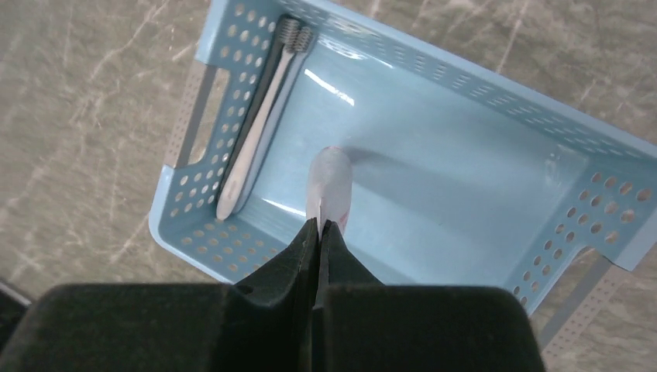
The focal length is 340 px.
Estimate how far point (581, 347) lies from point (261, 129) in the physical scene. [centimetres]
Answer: approx. 33.8 centimetres
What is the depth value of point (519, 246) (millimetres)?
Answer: approx. 279 millimetres
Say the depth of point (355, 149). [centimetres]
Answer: approx. 29.4 centimetres
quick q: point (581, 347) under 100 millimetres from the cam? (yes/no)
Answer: no
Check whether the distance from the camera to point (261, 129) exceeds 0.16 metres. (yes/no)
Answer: yes
